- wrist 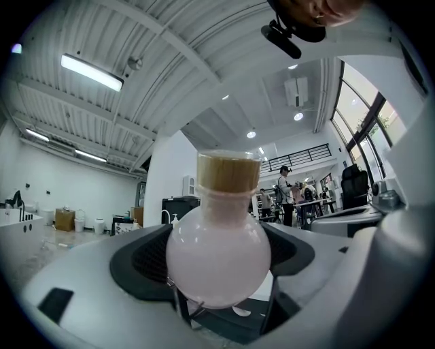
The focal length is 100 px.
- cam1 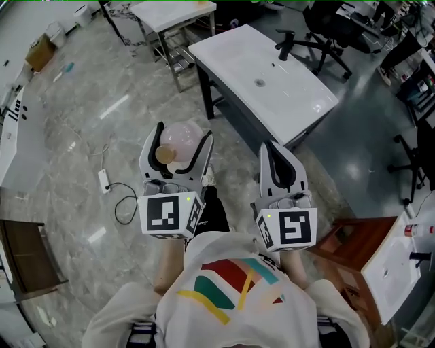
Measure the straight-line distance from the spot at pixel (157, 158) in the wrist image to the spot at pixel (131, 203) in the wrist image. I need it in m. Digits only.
3.45
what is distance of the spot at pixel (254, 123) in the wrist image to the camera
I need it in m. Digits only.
6.14
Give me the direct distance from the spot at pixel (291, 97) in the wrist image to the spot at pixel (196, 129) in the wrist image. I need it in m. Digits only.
5.52
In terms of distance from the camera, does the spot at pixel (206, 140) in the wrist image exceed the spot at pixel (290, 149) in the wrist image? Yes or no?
yes
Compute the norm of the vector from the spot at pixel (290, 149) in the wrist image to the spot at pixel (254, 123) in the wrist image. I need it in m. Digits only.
2.91
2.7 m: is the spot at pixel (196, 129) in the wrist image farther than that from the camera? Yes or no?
yes
